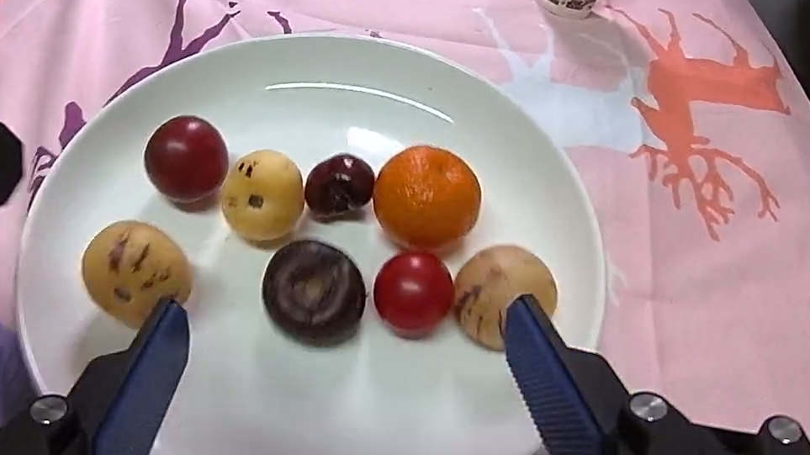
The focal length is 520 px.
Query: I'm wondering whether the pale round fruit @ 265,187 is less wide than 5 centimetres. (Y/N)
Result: Y.
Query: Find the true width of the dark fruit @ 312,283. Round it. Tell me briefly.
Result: Somewhere near 4 centimetres.
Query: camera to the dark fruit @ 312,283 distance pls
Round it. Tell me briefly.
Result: It's about 20 centimetres away.
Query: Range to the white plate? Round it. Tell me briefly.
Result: About 18 centimetres.
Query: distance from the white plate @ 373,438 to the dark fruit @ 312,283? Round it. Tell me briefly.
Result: Approximately 7 centimetres.
